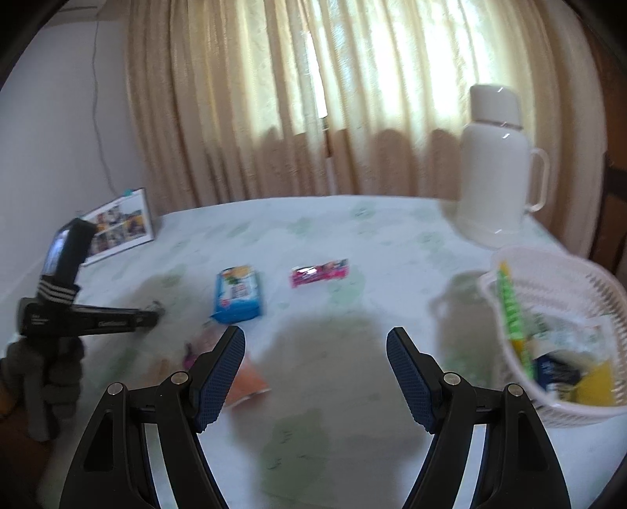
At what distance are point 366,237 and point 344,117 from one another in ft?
1.963

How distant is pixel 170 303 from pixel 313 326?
0.200 m

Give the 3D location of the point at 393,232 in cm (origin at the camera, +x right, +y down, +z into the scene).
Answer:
(12.5, -5.0, 36.4)

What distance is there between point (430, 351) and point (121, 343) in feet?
1.115

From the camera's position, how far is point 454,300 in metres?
0.220

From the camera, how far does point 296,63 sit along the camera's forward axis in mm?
632

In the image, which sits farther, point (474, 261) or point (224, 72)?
point (224, 72)

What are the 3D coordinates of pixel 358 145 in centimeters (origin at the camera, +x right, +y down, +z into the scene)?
(14.7, -39.8, 72.3)

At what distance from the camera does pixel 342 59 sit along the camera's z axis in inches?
23.45

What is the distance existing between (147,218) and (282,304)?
490 millimetres

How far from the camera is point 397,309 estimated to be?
8.83 inches

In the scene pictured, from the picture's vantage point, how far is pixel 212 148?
2.957ft

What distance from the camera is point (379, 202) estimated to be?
1.451 ft

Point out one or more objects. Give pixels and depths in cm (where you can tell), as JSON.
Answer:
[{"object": "white thermos jug", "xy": [495, 165], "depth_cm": 23.9}, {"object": "blue pack", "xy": [238, 294], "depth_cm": 24.3}, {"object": "white basket", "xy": [549, 258]}]

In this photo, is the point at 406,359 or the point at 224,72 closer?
the point at 406,359

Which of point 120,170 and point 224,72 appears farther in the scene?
point 120,170

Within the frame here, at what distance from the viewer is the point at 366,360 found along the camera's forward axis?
181 millimetres

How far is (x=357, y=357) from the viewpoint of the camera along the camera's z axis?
0.184 meters
